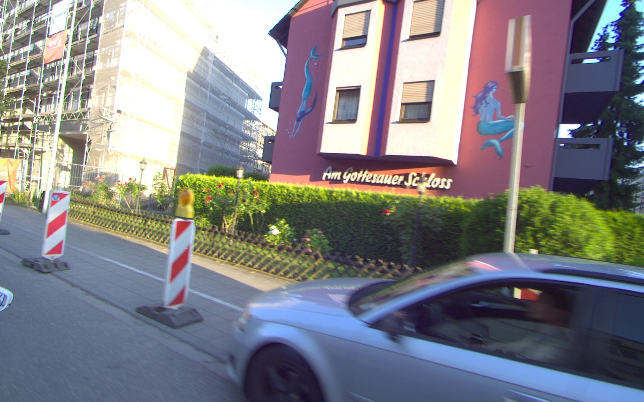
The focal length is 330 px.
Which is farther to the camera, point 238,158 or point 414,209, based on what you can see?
point 238,158

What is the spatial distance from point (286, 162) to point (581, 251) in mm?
11979

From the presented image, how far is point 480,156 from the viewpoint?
444 inches

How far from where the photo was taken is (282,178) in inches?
605

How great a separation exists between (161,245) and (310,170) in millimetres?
7351

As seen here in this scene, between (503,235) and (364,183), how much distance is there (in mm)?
7812

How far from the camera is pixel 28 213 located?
41.7ft

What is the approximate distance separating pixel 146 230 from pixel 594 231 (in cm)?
1025

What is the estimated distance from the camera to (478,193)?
11.2m

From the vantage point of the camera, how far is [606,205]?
13528 mm

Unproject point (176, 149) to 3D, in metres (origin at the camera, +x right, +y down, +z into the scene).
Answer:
(-9.34, -3.69, 21.05)

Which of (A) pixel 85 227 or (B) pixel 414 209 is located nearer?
(B) pixel 414 209

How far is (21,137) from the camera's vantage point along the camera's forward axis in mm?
26655

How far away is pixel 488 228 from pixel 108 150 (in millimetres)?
17676

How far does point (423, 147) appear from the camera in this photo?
1096cm

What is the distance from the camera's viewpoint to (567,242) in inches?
211

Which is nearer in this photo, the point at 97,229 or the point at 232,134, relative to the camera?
the point at 97,229

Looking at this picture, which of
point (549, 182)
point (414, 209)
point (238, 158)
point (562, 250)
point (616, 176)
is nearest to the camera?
point (562, 250)

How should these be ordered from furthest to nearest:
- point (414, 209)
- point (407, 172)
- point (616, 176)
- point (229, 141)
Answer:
point (229, 141)
point (616, 176)
point (407, 172)
point (414, 209)

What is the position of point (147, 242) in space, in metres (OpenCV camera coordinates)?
(-4.91, 0.88, 9.21)

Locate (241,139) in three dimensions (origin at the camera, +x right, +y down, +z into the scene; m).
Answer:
(-7.23, -5.95, 29.07)

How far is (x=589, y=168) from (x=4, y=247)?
15618 mm

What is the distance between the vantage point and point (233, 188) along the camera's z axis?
12.0 m
